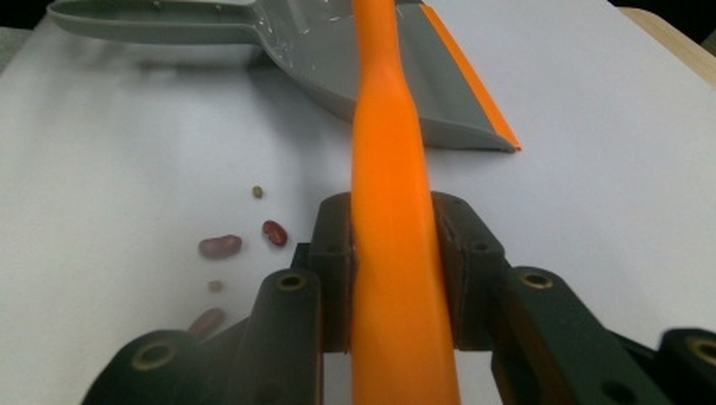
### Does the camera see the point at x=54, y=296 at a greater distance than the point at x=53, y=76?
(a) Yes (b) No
(b)

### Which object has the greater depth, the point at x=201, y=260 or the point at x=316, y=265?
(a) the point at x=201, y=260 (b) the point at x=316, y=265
(a)

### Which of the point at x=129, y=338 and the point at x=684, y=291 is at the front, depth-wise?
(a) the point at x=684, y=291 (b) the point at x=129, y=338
(b)

